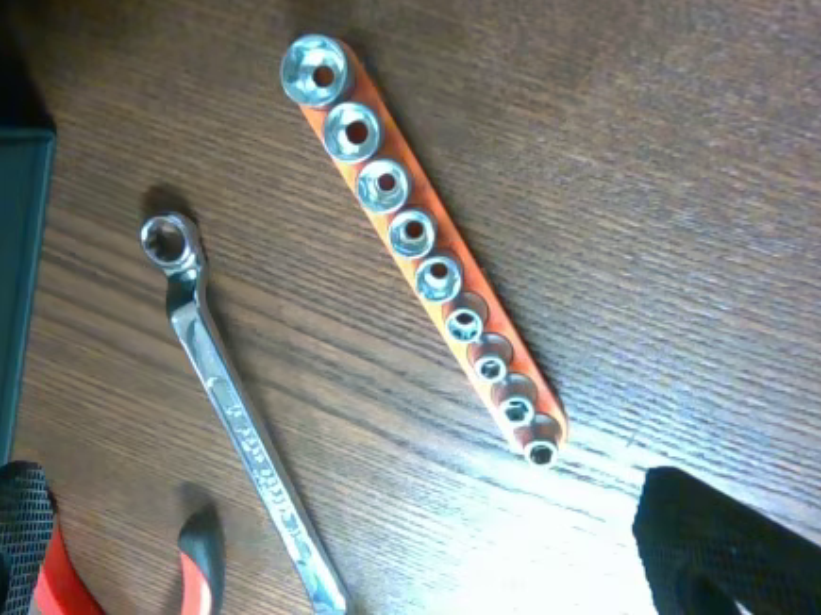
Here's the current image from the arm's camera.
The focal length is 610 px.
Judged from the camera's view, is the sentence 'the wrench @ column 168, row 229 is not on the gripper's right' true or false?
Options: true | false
true
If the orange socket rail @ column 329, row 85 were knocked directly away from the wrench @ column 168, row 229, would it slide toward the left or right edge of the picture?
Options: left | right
right
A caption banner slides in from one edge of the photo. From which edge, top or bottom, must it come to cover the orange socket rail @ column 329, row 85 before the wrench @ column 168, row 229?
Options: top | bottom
top
